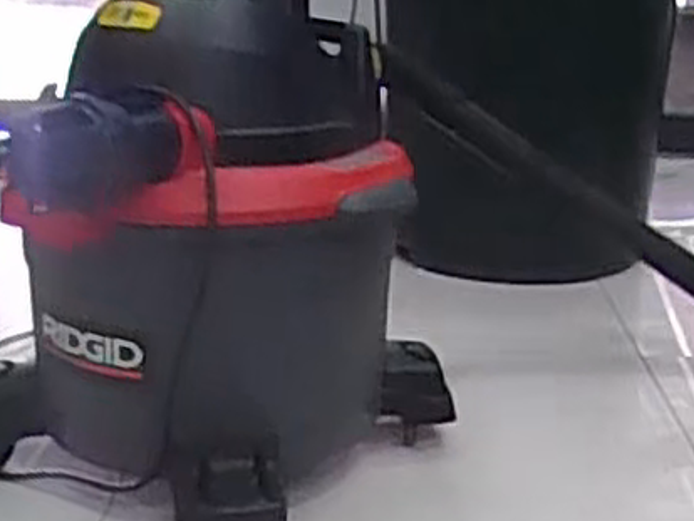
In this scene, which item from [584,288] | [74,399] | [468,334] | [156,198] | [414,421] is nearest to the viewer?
[156,198]

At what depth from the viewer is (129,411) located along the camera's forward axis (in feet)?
3.50

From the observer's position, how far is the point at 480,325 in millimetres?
1607

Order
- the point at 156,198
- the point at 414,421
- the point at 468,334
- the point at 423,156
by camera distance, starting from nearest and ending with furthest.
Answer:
the point at 156,198 < the point at 414,421 < the point at 423,156 < the point at 468,334

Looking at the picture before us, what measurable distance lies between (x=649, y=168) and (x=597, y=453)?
1216 mm

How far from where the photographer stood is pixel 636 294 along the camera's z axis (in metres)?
1.69

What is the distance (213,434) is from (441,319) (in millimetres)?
586

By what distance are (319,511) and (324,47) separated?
0.48 metres

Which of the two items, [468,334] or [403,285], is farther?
[403,285]

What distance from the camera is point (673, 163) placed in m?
2.44

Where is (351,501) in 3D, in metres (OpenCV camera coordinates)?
(0.004, 0.236, 1.149)

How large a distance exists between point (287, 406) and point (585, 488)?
1.195ft

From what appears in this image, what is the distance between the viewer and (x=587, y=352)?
1561mm

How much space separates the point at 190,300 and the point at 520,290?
2.712 ft

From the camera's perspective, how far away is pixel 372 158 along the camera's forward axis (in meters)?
1.15

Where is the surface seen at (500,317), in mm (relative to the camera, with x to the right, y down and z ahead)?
(217, 81, 1647)

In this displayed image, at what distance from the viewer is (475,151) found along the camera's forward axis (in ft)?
4.61

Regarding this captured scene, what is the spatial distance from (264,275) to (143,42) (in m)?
0.26

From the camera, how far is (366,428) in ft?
4.00

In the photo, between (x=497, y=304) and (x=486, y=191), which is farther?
(x=497, y=304)

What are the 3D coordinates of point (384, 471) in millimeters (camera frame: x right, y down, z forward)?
(39, 217, 1207)

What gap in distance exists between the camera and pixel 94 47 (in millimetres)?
1115

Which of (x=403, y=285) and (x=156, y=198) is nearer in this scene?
(x=156, y=198)
